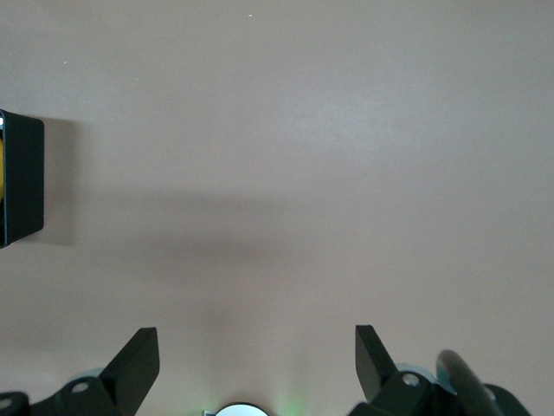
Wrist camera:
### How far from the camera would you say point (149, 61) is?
Roughly 24.4 inches.

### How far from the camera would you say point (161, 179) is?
Roughly 25.9 inches.

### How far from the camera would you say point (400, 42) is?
Roughly 23.3 inches.

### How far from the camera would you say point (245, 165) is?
Roughly 25.3 inches.

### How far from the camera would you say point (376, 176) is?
Roughly 24.9 inches.

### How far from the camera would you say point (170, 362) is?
Roughly 28.5 inches.

